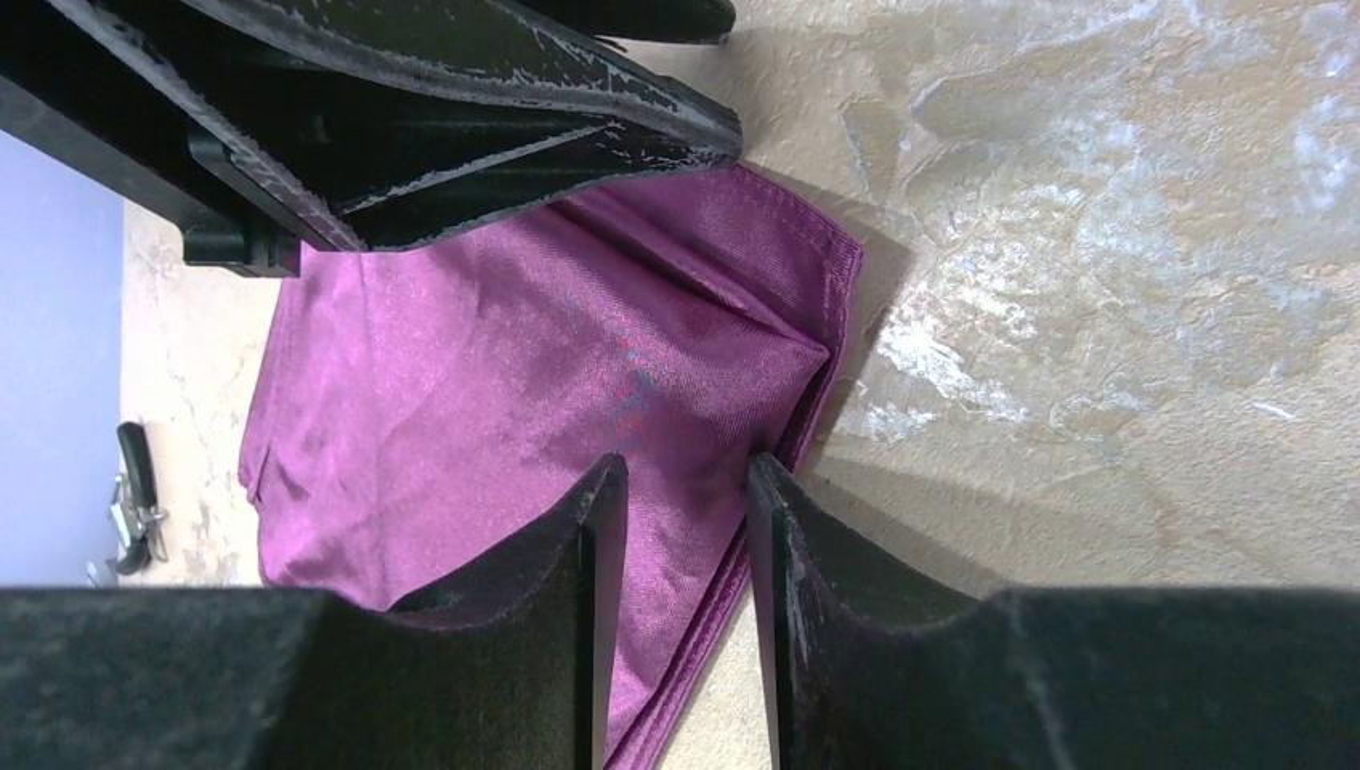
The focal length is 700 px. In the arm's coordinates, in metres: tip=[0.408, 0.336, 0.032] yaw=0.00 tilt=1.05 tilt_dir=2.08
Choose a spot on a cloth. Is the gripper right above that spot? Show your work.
Cloth: pixel (616, 324)
Spot straight below the gripper: (710, 463)
Error right in the image ≈ -0.026 m
Error up in the image ≈ 0.031 m
Image right, in the arm's axes = (cos(yaw), sin(yaw)) = (cos(0.00), sin(0.00)) = (1.000, 0.000)
Image up, in the arm's axes = (-sin(yaw), cos(yaw)) = (0.000, 1.000)
Move = error right × image right + error up × image up = -0.026 × (1.000, 0.000) + 0.031 × (0.000, 1.000) = (-0.026, 0.031) m
Target = tip + move = (0.408, 0.336) + (-0.026, 0.031) = (0.382, 0.367) m
Distance to move = √((-0.026)² + 0.031²) = 0.040 m
Lined up (within 0.02 m)? 0.040 ≥ 0.02, so no
